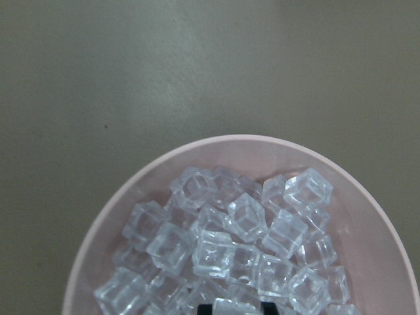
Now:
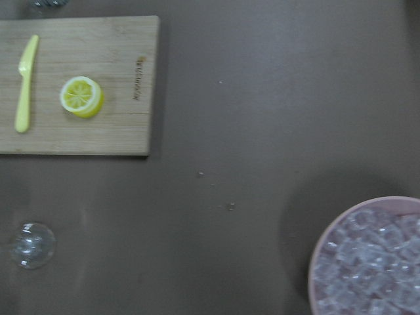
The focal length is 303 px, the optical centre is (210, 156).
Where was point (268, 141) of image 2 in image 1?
[58, 78]
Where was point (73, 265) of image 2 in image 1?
out of view
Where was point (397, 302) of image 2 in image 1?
out of view
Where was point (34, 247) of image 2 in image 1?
out of view
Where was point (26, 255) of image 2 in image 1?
out of view
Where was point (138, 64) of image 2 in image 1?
out of view
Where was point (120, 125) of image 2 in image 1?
out of view
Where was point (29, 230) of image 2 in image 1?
out of view
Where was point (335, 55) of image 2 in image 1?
out of view
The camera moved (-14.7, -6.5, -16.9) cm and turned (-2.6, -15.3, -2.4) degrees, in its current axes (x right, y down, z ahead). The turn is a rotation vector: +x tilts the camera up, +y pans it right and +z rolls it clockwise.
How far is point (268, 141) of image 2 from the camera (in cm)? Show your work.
In image 1: (58, 78)
Lens distortion: small
Without the rotation = (58, 78) rotated by (2.6, 15.3, 2.4) degrees = (151, 66)
Parallax in x = 151 − 268 = -117 px
Pixels from centre = 151 − 210 = -59 px
Depth = (focal length × move right − pixels from centre × move ahead) ÷ parallax = (303 × (-14.7) − (-59) × (-16.9)) ÷ (-117) = (-4454.1 − 997.1) ÷ (-117) = -5451.2 ÷ (-117) = 46.6 cm
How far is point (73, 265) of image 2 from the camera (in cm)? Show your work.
In image 1: out of view, so can't triangulate
Estimated depth ≈ 45.3 cm
